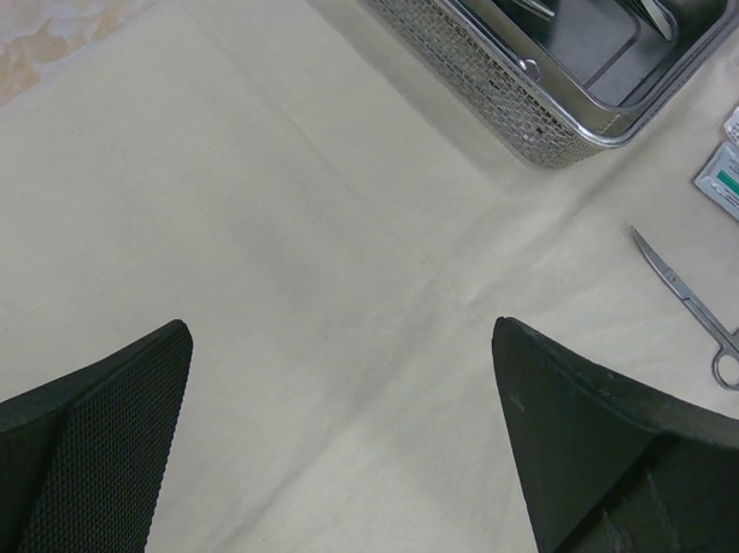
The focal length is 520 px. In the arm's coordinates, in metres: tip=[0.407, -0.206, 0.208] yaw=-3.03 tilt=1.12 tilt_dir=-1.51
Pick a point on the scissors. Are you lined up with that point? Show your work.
Scissors: pixel (732, 351)
Going straight down, the gripper lands at: (311, 366)
Gap right in the picture ≈ 0.298 m
Gap up in the picture ≈ 0.012 m
Picture right, in the arm's axes = (cos(yaw), sin(yaw)) = (cos(-3.03), sin(-3.03)) = (-0.994, -0.111)
Picture up, in the arm's axes = (-sin(yaw), cos(yaw)) = (0.111, -0.994)
Move = gap right × picture right + gap up × picture up = 0.298 × (-0.994, -0.111) + 0.012 × (0.111, -0.994) = (-0.295, -0.045) m
New position = tip + move = (0.407, -0.206) + (-0.295, -0.045) = (0.112, -0.251) m
Length of the move = √((-0.295)² + (-0.045)²) = 0.298 m
Lined up (within 0.02 m)? 0.298 ≥ 0.02, so no
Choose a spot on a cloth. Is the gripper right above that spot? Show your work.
Cloth: pixel (245, 182)
Going straight down, the gripper lands at: (311, 366)
Gap right in the picture ≈ -0.046 m
Gap up in the picture ≈ 0.118 m
Picture right, in the arm's axes = (cos(yaw), sin(yaw)) = (cos(-3.03), sin(-3.03)) = (-0.994, -0.111)
Picture up, in the arm's axes = (-sin(yaw), cos(yaw)) = (0.111, -0.994)
Move = gap right × picture right + gap up × picture up = -0.046 × (-0.994, -0.111) + 0.118 × (0.111, -0.994) = (0.059, -0.112) m
New position = tip + move = (0.407, -0.206) + (0.059, -0.112) = (0.466, -0.318) m
Length of the move = √(0.059² + (-0.112)²) = 0.127 m
Lined up (within 0.02 m)? 0.127 ≥ 0.02, so no
